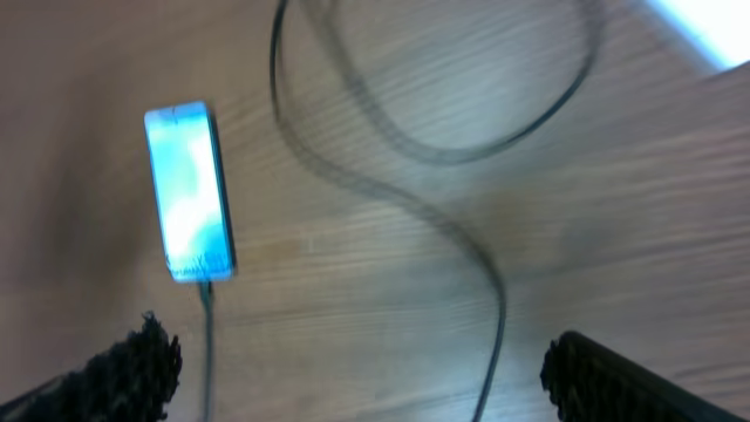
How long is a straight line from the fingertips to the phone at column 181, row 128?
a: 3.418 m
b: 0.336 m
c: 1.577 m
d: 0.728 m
b: 0.336 m
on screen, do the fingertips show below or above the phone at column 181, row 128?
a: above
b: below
b: below
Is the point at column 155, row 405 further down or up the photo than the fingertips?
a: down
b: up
a: down
